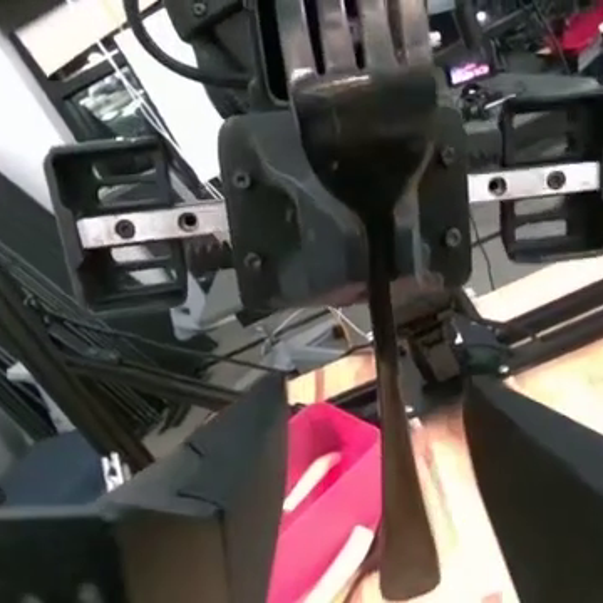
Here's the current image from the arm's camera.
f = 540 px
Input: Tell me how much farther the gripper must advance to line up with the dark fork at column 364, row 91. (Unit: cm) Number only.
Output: 3
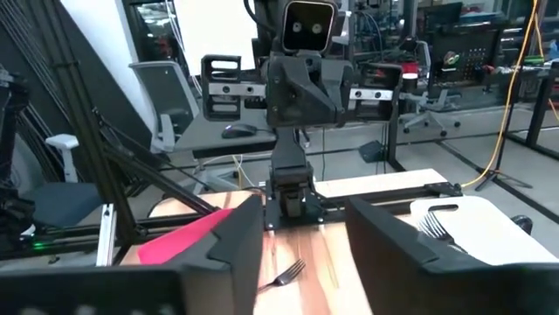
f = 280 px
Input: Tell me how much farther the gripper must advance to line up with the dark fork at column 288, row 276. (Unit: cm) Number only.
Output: 30
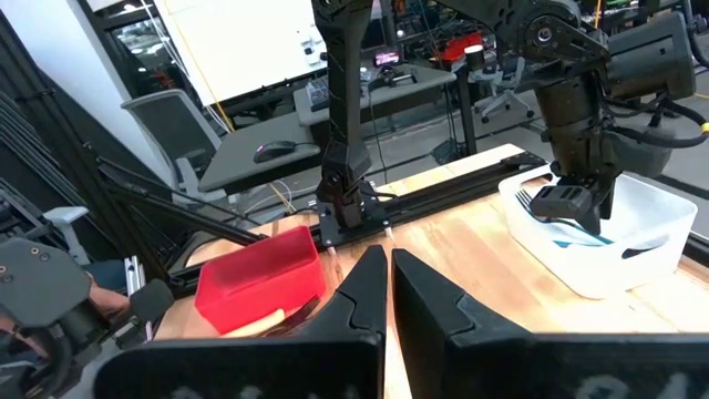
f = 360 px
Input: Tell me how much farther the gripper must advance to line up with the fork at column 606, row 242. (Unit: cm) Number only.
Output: 27
